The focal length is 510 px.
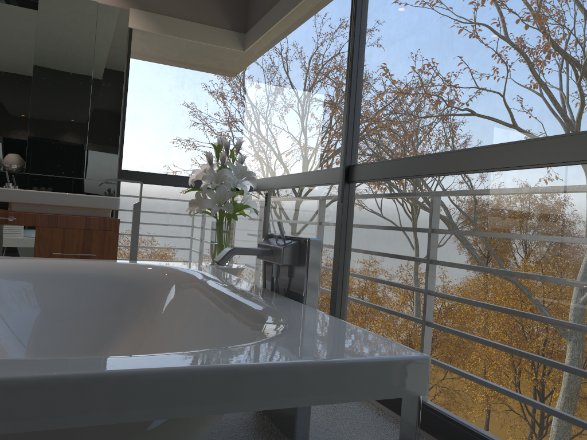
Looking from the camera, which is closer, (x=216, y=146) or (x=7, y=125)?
(x=216, y=146)

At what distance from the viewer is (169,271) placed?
2488mm

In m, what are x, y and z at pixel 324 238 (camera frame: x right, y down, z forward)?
(0.26, 0.20, 4.36)

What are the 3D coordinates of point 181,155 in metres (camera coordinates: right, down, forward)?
(-1.46, -0.77, 6.62)

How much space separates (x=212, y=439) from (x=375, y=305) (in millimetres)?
3311

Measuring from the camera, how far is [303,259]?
1.79 metres

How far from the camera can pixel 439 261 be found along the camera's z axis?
4.61 meters

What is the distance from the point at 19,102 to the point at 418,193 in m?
3.51

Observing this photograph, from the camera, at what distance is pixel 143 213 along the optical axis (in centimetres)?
620

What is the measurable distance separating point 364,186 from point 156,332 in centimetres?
213

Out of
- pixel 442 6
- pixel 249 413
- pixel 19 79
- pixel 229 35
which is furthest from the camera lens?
pixel 229 35

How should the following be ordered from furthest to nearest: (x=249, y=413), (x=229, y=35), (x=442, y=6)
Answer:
(x=229, y=35), (x=442, y=6), (x=249, y=413)

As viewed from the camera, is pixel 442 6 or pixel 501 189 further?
pixel 501 189

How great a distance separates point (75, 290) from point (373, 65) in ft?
9.32

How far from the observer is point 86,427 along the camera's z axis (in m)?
0.99

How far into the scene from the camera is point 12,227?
3.24 meters

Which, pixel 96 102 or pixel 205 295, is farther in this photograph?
pixel 96 102

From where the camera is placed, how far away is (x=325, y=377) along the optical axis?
3.18 feet

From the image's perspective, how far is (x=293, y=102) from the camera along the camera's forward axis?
5347 mm

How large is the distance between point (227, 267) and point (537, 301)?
1120 centimetres

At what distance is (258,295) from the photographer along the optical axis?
5.81ft

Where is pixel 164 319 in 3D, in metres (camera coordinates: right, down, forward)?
(-0.59, 0.48, 2.32)

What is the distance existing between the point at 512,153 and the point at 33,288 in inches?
81.7
